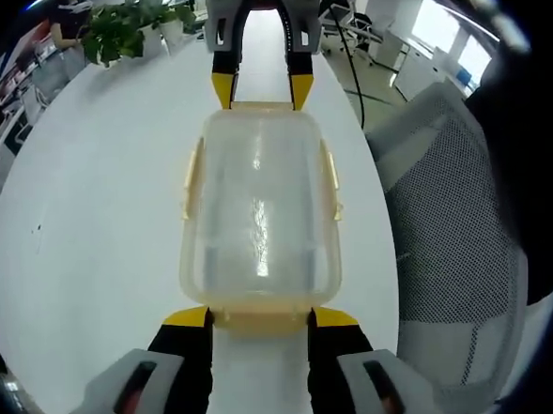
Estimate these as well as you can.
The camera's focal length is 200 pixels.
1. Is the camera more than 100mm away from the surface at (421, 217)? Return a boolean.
True
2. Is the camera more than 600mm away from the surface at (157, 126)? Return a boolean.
False
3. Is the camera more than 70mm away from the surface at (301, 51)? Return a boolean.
True
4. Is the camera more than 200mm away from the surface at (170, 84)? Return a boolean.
True
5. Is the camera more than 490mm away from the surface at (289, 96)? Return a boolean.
False
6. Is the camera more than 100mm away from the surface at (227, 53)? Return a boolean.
True
